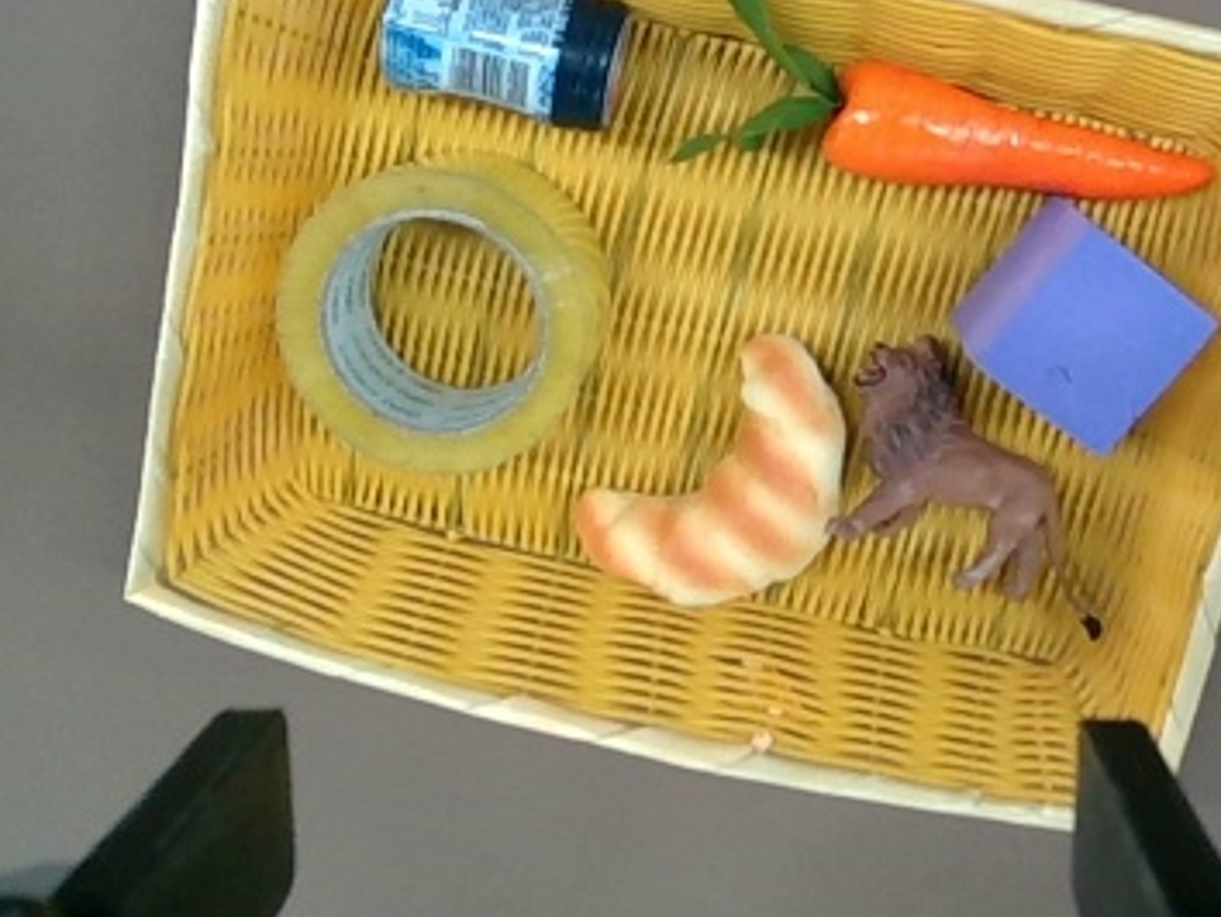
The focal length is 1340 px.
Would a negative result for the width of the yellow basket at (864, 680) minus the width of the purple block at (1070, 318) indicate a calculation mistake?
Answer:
yes
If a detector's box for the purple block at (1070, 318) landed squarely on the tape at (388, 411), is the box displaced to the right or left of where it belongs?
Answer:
left
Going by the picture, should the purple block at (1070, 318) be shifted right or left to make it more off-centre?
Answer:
right
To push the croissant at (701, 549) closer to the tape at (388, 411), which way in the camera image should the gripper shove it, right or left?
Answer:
left
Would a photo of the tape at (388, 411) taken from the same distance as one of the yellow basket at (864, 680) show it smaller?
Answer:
yes
